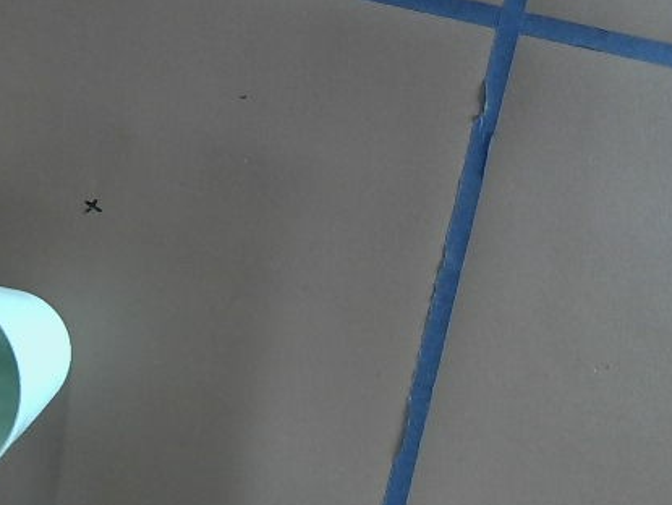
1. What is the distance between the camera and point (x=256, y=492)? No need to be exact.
13 inches
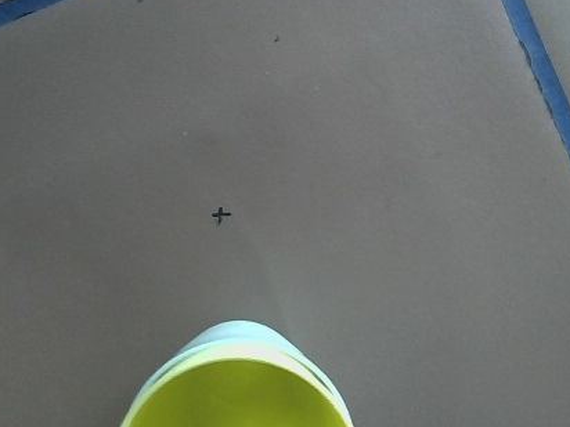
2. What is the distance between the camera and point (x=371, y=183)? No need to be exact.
12 inches
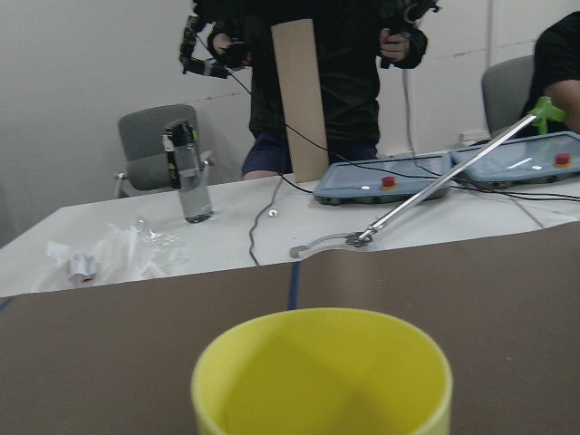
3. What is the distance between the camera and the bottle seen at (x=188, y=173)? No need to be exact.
33 inches
